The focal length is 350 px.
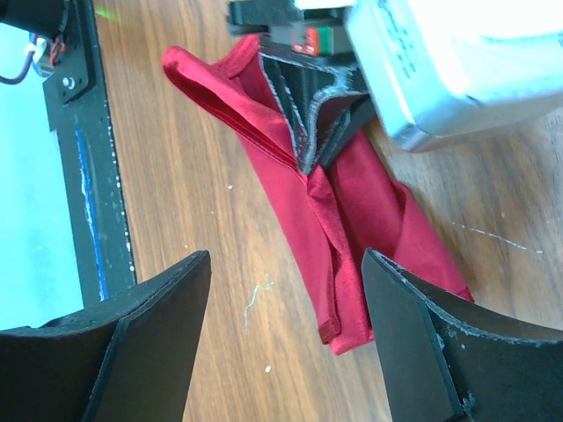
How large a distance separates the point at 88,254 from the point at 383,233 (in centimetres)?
36.4

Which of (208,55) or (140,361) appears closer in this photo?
(140,361)

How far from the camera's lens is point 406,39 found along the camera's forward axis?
74mm

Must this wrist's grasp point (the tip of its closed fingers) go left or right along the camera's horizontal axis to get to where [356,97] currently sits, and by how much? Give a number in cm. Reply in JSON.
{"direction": "right", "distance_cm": 3.1}

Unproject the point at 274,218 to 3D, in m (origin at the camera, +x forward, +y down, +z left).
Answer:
(0.266, 0.002, 0.011)

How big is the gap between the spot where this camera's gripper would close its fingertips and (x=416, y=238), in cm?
8.5

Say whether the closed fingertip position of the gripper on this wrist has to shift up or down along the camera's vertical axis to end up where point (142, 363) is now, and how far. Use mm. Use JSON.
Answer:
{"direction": "down", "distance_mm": 17}

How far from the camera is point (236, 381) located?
0.300 meters

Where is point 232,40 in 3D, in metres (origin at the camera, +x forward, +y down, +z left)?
(0.276, -0.141, 0.045)

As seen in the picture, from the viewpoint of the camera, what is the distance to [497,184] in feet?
0.599

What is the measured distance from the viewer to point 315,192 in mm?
212

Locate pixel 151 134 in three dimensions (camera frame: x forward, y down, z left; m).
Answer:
(0.341, -0.081, 0.135)

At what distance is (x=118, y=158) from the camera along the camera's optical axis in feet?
1.236

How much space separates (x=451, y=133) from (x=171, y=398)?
0.104m

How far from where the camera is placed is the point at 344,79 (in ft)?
0.391

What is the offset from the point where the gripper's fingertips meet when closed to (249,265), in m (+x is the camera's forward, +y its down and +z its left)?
(0.133, 0.022, 0.030)

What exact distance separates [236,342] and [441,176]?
21.2cm

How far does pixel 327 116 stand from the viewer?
0.163m

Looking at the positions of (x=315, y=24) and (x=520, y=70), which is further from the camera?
(x=315, y=24)

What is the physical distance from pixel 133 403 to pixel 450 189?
18.3 centimetres

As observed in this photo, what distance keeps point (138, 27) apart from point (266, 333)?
12.58 inches

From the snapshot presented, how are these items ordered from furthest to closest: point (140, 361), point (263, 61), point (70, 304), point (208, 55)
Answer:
point (70, 304)
point (208, 55)
point (263, 61)
point (140, 361)

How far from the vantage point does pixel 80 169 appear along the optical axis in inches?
16.23

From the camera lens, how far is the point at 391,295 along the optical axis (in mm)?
108

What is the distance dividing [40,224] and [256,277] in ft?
1.256

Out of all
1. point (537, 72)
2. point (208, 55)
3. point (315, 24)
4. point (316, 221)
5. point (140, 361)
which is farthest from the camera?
point (208, 55)

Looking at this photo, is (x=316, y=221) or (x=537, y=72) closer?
(x=537, y=72)
